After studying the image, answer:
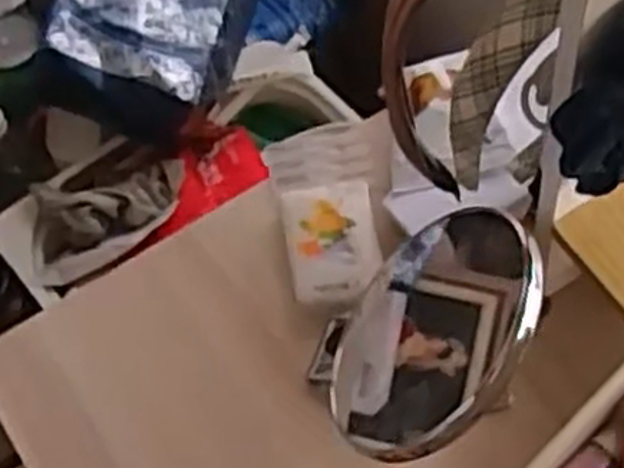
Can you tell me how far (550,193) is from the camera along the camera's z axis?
1.798ft

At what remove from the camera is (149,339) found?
0.647 m

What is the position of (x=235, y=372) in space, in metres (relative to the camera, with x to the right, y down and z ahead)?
(-0.046, 0.086, 0.640)

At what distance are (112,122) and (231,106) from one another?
4.11 inches

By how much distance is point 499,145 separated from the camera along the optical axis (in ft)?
2.091

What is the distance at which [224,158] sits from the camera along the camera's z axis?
91.4 cm

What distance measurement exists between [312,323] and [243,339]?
0.045m

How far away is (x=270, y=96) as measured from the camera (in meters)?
0.940

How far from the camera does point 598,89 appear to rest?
42.4 cm

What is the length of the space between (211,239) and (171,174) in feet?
0.769

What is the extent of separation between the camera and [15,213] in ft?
2.906

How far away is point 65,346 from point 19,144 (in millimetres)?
312

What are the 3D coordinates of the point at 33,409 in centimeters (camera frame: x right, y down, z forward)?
(-16.8, 10.7, 63.8)

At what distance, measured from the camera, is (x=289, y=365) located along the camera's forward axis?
63.6 centimetres

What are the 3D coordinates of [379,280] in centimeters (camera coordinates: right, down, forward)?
(4.1, 2.8, 61.7)

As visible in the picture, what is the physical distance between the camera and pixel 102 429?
636 mm
